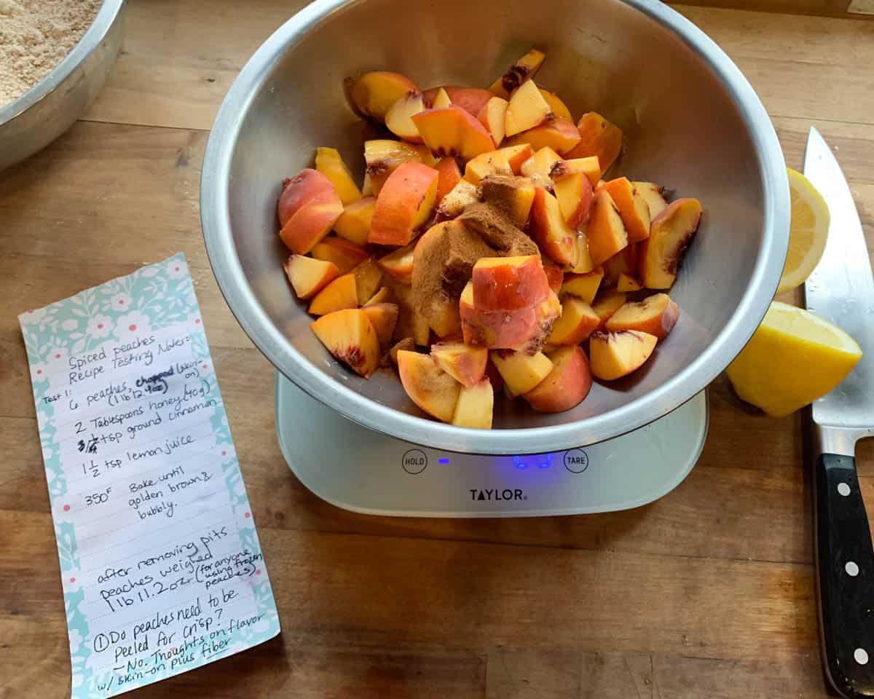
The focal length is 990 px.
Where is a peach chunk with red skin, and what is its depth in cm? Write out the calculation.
Pixel: (403, 204)
Opposite edges: (381, 244), (425, 165)
Apparent size = sqrt((425 - 381)^2 + (244 - 165)^2) = 90 px
Actual size ≈ 4.2 cm
Distance from the camera = focal length * actual size / apparent size = 990 * 4.2 / 90 = 46.2 cm
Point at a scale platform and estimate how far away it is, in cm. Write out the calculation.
Pixel: (482, 478)
Opposite edges: (287, 460), (689, 471)
Apparent size = sqrt((689 - 287)^2 + (471 - 460)^2) = 402 px
Actual size ≈ 19.8 cm
Distance from the camera = focal length * actual size / apparent size = 990 * 19.8 / 402 = 48.8 cm
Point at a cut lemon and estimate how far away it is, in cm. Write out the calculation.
Pixel: (791, 360)
Opposite edges: (735, 388), (848, 336)
Apparent size = sqrt((848 - 735)^2 + (388 - 336)^2) = 124 px
Actual size ≈ 6.1 cm
Distance from the camera = focal length * actual size / apparent size = 990 * 6.1 / 124 = 48.7 cm
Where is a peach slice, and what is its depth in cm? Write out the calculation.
Pixel: (668, 243)
Opposite edges: (647, 287), (689, 199)
Apparent size = sqrt((689 - 647)^2 + (287 - 199)^2) = 98 px
Actual size ≈ 4.6 cm
Distance from the camera = focal length * actual size / apparent size = 990 * 4.6 / 98 = 46.5 cm
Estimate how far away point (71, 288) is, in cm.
54.2
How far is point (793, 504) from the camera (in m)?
0.496
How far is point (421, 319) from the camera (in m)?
0.452
